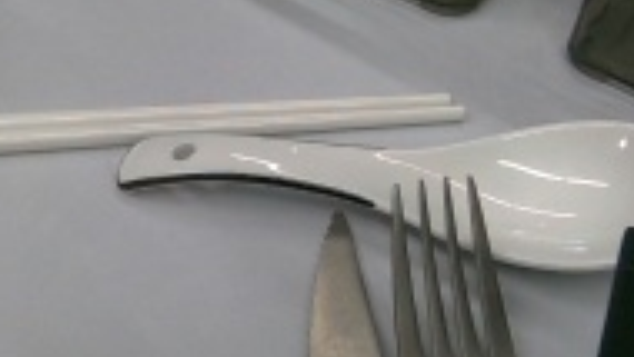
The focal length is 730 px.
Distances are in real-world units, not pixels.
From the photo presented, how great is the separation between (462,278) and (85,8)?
6.08 inches

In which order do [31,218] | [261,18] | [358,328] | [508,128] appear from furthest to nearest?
[261,18] > [508,128] > [31,218] > [358,328]

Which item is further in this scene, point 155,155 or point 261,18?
point 261,18

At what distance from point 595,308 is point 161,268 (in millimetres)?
97

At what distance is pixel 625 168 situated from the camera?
175mm

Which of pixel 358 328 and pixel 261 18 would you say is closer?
pixel 358 328

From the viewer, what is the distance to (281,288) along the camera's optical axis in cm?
16.9

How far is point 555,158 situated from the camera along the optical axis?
0.183m

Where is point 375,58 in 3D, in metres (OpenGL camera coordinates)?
(0.016, 0.035, -0.220)

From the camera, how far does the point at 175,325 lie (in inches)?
6.39

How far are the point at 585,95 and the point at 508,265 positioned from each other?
62 mm

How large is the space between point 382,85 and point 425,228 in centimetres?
5.7

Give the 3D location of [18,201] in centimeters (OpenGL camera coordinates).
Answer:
(-8.0, -0.6, -18.5)

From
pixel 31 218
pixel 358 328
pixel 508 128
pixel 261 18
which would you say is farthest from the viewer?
pixel 261 18

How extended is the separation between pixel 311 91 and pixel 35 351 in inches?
4.14

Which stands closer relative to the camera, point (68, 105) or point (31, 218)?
point (31, 218)

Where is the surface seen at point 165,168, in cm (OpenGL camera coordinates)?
(-3.9, 0.3, -18.1)

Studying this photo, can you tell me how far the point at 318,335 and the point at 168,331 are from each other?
0.034m

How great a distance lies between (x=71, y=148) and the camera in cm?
19.9

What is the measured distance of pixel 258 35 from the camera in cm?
22.9

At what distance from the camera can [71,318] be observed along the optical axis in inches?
6.42

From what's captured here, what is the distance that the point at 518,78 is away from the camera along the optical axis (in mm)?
215

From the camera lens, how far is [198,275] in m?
0.171
